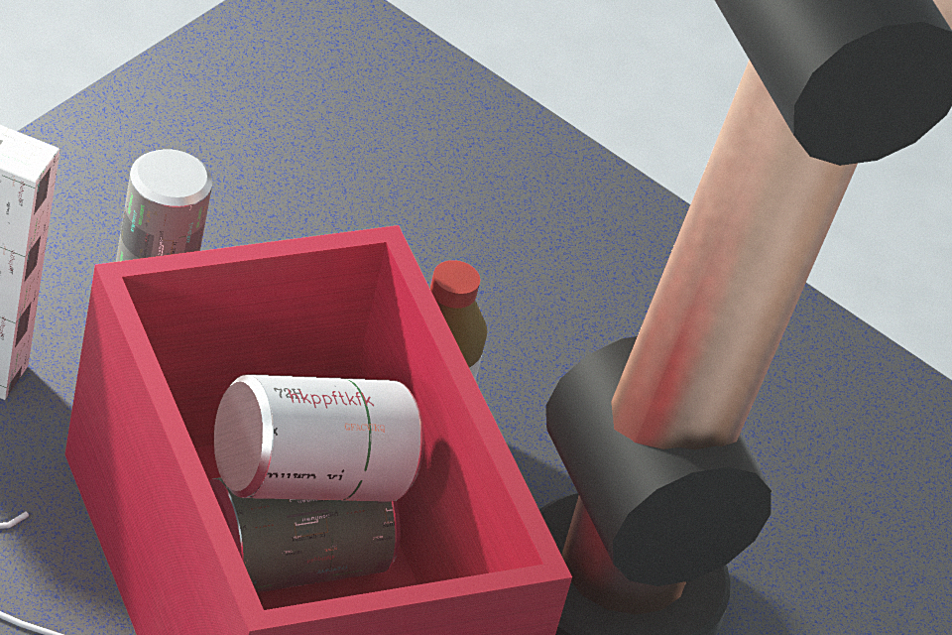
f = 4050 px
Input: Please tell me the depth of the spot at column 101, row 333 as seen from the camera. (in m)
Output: 2.5
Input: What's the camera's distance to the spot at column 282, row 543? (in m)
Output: 2.5
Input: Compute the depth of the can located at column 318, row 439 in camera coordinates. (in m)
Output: 2.4
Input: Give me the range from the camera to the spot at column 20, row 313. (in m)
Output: 2.6
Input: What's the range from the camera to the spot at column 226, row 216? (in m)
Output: 2.8
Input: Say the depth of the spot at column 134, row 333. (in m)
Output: 2.4
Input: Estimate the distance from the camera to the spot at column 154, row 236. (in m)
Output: 2.6
